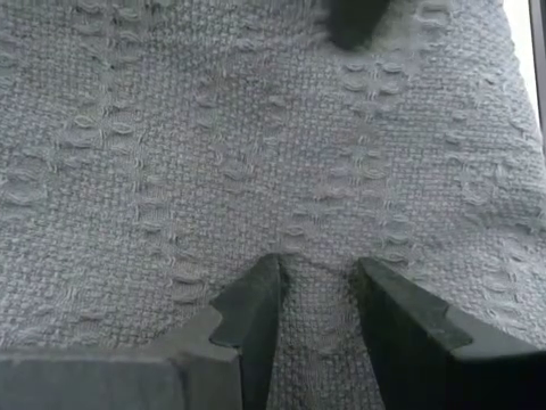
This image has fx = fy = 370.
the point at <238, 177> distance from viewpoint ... 110mm
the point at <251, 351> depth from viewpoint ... 65mm
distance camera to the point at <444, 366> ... 58mm
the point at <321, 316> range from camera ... 102mm
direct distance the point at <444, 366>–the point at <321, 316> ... 47mm
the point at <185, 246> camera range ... 102mm
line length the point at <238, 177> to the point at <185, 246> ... 25mm
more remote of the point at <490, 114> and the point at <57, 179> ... the point at <490, 114>
